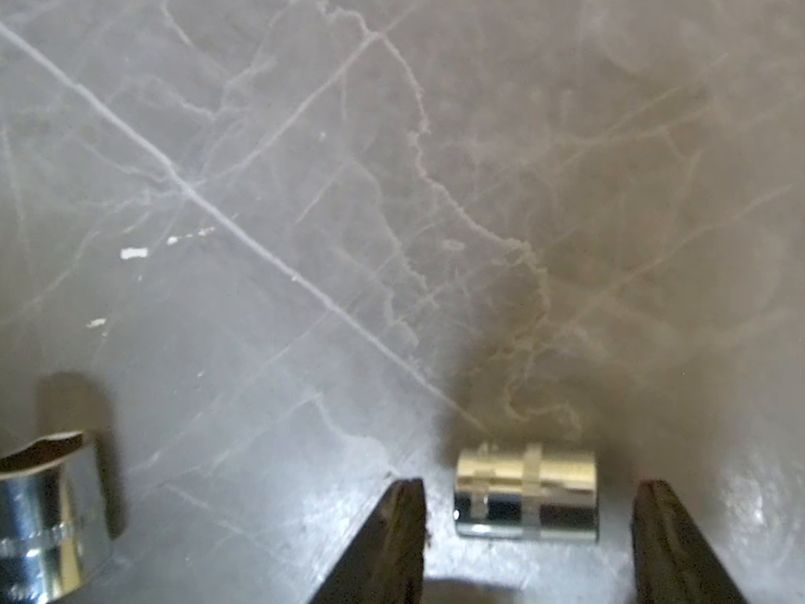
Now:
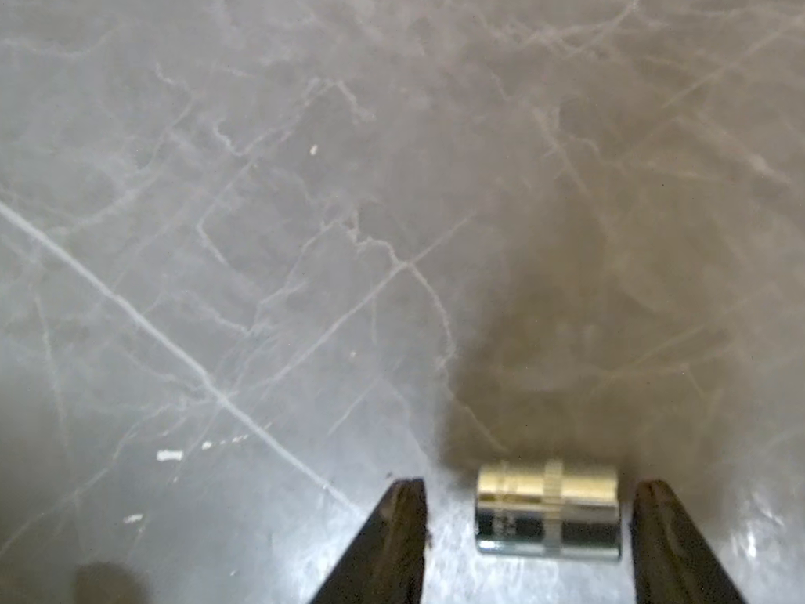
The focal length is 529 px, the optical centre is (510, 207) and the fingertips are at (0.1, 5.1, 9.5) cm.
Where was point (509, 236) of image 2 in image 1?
[483, 0]
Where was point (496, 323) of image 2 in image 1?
[470, 92]
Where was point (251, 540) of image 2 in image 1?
[218, 339]
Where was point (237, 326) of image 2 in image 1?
[203, 110]
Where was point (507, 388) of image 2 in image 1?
[481, 162]
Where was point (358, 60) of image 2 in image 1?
out of view
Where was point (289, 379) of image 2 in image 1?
[256, 164]
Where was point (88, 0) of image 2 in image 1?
out of view
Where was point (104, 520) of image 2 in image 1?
[66, 326]
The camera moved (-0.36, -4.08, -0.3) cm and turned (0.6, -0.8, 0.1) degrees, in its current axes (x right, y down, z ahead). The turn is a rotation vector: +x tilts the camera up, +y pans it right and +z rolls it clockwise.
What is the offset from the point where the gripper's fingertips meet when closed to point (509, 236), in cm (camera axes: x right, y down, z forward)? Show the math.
Same point in image 1: (483, 0)
Lens distortion: small
Corrected for the turn = (483, 0) rotated by (-0.6, 0.8, -0.1) degrees = (490, 7)
Parallax in y = 7 − 236 = -229 px
Pixels from centre = 7 − 207 = -200 px
Depth = (focal length × move down − pixels from centre × move ahead) ÷ parallax = (529 × (-4.08) − (-200) × (-0.3)) ÷ (-229) = (-2158.32 − 60) ÷ (-229) = -2218.32 ÷ (-229) = 9.7 cm
Right of the camera = (x − centre x) × depth ÷ focal length = (509 − 510) × 9.7 ÷ 529 = 0.0 cm
Down from the camera = (y − centre y) × depth ÷ focal length = (236 − 207) × 9.7 ÷ 529 = 0.5 cm
From the fingertips = (right, down, depth) − fingertips = (0.0, 0.5, 9.7) − (0.1, 5.1, 9.5) = (-0.1, -4.6, 0.2) cm
Between the fingers? no
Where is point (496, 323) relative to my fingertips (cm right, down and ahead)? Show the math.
Same point in image 1: (470, 92)
Lens distortion: small
Corrected for the turn = (470, 92) rotated by (-0.6, 0.8, -0.1) degrees = (477, 98)
Parallax in y = 98 − 323 = -225 px
Pixels from centre = 98 − 207 = -109 px
Depth = (focal length × move down − pixels from centre × move ahead) ÷ parallax = (529 × (-4.08) − (-109) × (-0.3)) ÷ (-225) = (-2158.32 − 32.7) ÷ (-225) = -2191.02 ÷ (-225) = 9.7 cm
Right of the camera = (x − centre x) × depth ÷ focal length = (496 − 510) × 9.7 ÷ 529 = -0.3 cm
Down from the camera = (y − centre y) × depth ÷ focal length = (323 − 207) × 9.7 ÷ 529 = 2.1 cm
From the fingertips = (right, down, depth) − fingertips = (-0.3, 2.1, 9.7) − (0.1, 5.1, 9.5) = (-0.4, -3.0, 0.2) cm
Between the fingers? no
